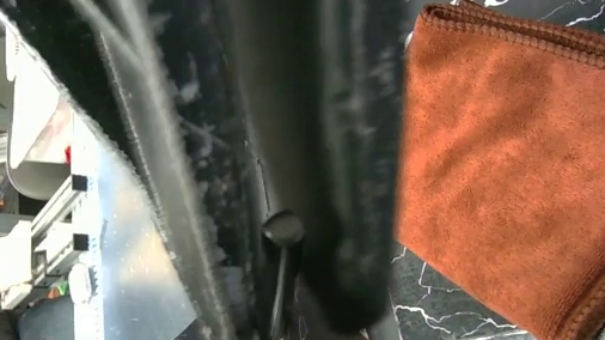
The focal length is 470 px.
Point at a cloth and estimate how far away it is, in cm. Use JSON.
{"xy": [526, 187], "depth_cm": 24.8}
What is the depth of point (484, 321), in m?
0.279
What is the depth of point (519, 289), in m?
0.238
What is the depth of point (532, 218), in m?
0.242
